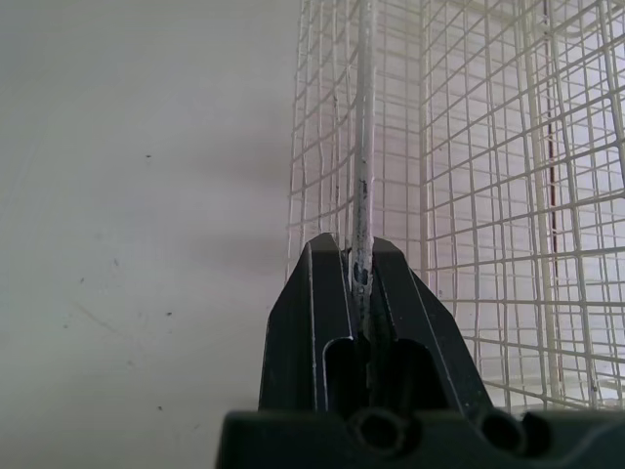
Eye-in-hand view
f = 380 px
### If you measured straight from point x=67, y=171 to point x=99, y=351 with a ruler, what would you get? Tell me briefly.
distance from point x=67, y=171 to point x=99, y=351 is roughly 7.4 cm

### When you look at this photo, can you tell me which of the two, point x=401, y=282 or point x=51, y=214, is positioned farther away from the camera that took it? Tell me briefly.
Of point x=401, y=282 and point x=51, y=214, the one farther from the camera is point x=51, y=214.

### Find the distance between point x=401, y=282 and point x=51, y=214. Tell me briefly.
The vector from point x=401, y=282 to point x=51, y=214 has a length of 14.5 cm.

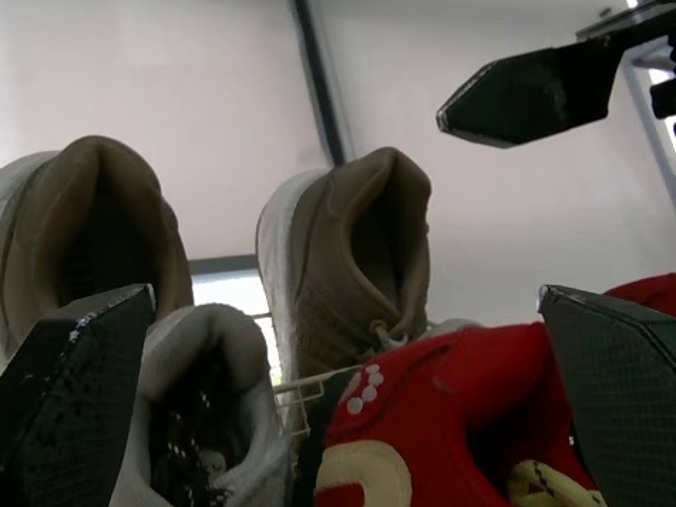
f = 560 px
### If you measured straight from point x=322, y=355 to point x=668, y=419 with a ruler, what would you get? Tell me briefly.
distance from point x=322, y=355 to point x=668, y=419 is roughly 22.4 cm

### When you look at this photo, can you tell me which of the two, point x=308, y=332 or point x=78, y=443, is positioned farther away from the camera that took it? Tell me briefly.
Of point x=308, y=332 and point x=78, y=443, the one farther from the camera is point x=308, y=332.

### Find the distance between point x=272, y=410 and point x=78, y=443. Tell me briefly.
The vector from point x=272, y=410 to point x=78, y=443 has a length of 10.0 cm.

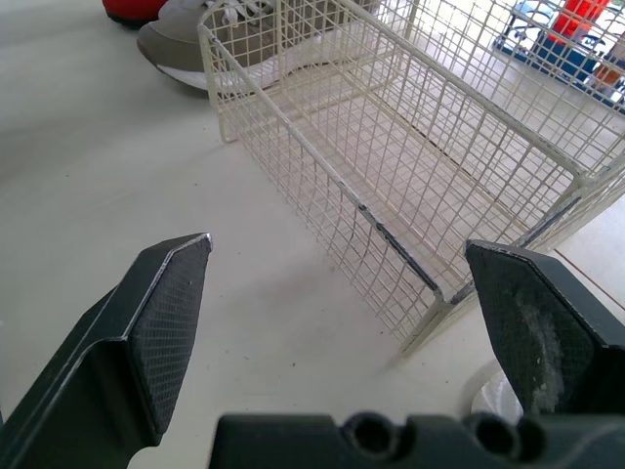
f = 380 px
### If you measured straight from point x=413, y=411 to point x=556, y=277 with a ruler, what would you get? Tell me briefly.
distance from point x=413, y=411 to point x=556, y=277 is roughly 18.8 cm

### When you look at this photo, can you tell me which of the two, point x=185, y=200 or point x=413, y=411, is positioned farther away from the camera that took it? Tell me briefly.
Of point x=185, y=200 and point x=413, y=411, the one farther from the camera is point x=185, y=200.

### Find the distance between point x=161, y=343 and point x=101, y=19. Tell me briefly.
The vector from point x=161, y=343 to point x=101, y=19 has a length of 57.5 cm.

